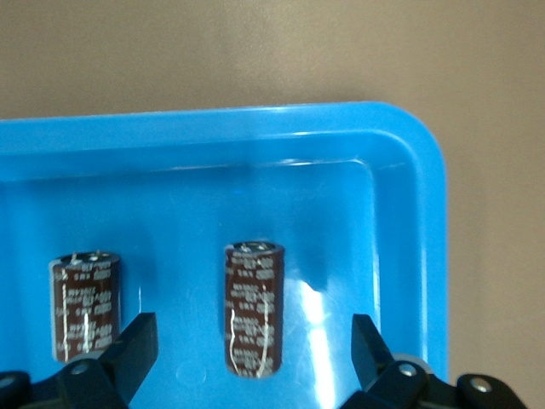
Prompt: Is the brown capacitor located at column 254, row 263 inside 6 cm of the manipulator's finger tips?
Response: Yes

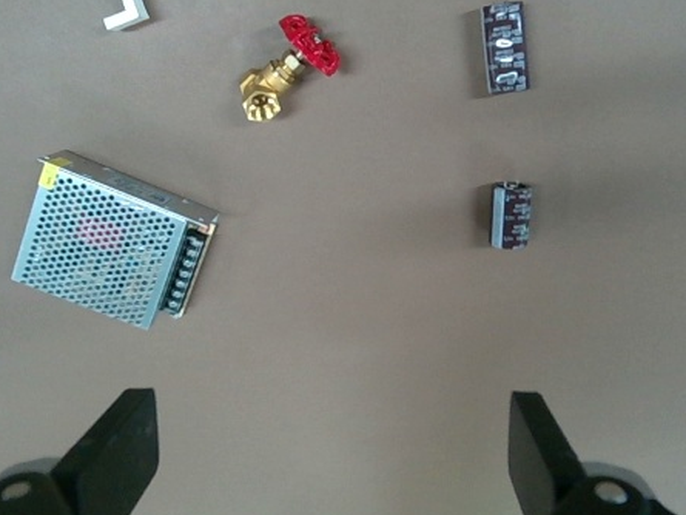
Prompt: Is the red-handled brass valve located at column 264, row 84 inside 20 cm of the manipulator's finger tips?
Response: No

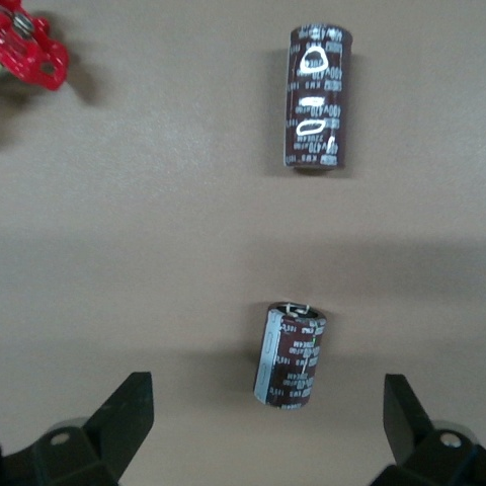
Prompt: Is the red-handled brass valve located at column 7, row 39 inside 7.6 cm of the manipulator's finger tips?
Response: No

